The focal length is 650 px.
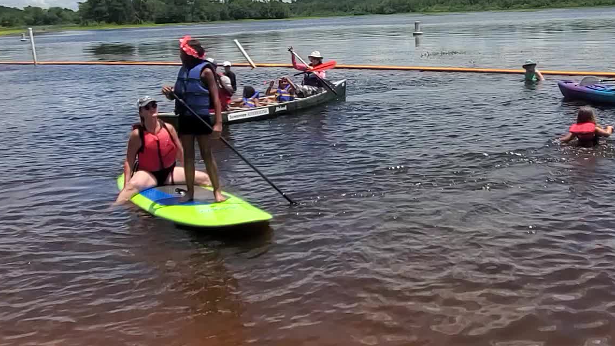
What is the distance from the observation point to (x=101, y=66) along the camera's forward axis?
38417 millimetres

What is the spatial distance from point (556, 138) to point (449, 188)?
13.6 ft

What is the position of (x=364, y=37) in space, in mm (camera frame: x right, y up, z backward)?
(5516, 13130, -61770)

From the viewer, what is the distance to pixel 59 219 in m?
9.48

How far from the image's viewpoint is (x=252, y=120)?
16621 mm

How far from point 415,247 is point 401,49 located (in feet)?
122

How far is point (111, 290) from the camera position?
6965 mm

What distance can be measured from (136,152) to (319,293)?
421 centimetres

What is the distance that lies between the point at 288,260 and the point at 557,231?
318 centimetres

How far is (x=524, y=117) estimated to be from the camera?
49.8 ft

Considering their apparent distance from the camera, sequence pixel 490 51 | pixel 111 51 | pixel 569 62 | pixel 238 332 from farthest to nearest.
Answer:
pixel 111 51 → pixel 490 51 → pixel 569 62 → pixel 238 332

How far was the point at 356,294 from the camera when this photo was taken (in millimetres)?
6357

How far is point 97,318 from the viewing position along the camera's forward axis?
6.37m

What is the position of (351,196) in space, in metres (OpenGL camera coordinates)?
(0.66, -0.34, -9.59)

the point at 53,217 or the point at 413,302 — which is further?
the point at 53,217

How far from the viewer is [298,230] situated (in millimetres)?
8251

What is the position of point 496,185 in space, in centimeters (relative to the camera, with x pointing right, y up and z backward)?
(288, -20, -961)

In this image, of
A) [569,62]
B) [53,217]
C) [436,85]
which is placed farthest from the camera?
[569,62]

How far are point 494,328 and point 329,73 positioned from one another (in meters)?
24.3

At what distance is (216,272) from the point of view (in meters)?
7.21

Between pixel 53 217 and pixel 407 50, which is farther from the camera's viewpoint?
pixel 407 50

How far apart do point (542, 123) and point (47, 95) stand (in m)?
18.9

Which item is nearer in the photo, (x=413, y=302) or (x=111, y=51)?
(x=413, y=302)
